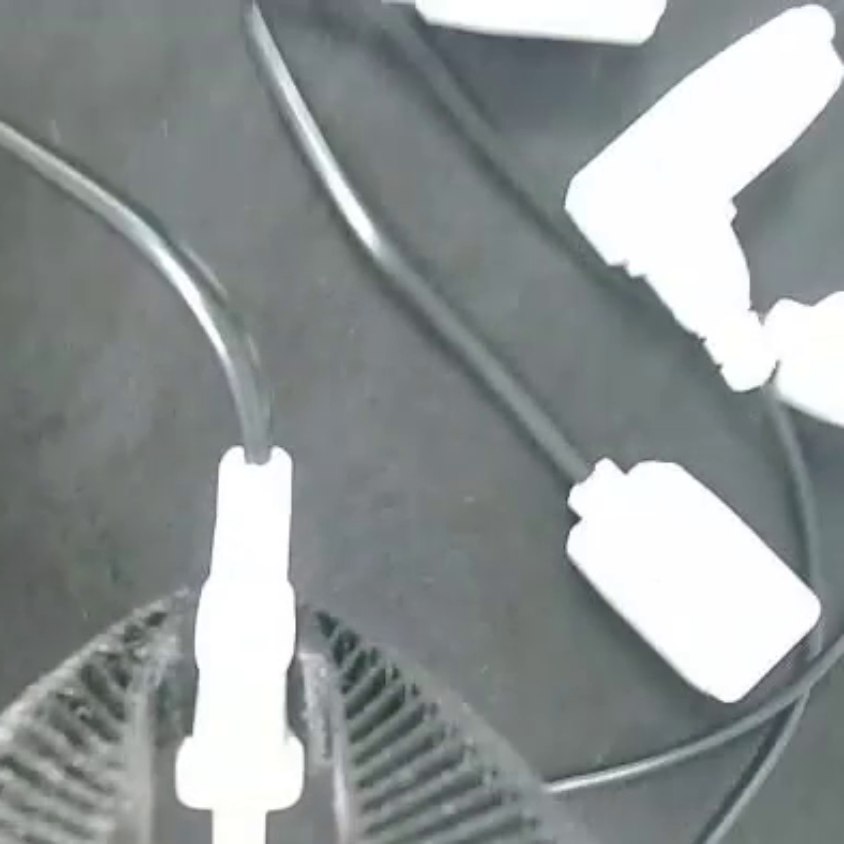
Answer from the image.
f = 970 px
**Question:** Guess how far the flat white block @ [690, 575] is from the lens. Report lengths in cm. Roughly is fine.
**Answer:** 21 centimetres.

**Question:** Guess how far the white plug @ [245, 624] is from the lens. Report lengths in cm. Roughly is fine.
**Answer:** 12 centimetres.

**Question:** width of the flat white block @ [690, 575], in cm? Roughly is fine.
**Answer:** 3 centimetres.

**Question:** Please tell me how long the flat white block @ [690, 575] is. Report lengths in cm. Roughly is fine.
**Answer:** 5 centimetres.

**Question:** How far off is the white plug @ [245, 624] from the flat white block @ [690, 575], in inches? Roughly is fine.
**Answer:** 5 inches.

